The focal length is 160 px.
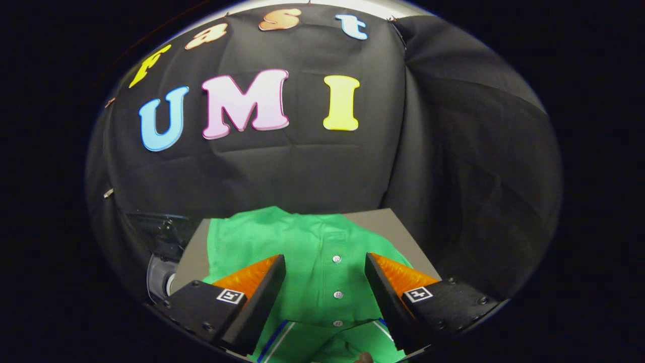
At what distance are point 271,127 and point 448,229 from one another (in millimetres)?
924

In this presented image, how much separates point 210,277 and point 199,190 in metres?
0.625

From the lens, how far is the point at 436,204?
0.647 metres

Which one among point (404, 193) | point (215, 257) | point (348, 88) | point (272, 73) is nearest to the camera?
point (215, 257)

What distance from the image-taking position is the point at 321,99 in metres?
0.591

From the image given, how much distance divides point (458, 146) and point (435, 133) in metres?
0.137

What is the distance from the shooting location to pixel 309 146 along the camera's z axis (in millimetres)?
673

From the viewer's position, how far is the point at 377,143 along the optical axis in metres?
0.722

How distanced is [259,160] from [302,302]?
62.1 cm

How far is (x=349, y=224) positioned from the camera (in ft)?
0.781

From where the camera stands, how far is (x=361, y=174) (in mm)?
798

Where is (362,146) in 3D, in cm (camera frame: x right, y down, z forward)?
(16.1, -22.0, 72.4)

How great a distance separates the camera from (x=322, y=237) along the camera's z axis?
0.217m

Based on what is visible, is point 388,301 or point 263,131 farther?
point 263,131

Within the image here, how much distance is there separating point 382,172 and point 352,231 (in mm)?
656

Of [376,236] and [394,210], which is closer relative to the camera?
[376,236]

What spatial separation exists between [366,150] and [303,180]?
1.081ft

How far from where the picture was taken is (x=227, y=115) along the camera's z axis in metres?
0.497

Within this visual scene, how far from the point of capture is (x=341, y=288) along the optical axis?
0.144m

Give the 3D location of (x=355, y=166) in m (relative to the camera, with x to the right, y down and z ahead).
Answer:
(0.133, -0.118, 0.770)

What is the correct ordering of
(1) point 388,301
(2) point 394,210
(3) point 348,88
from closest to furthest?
(1) point 388,301 < (3) point 348,88 < (2) point 394,210

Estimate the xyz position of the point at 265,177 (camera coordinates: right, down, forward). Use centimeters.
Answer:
(-26.0, -5.2, 67.1)

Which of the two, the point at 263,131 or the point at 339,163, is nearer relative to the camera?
the point at 263,131
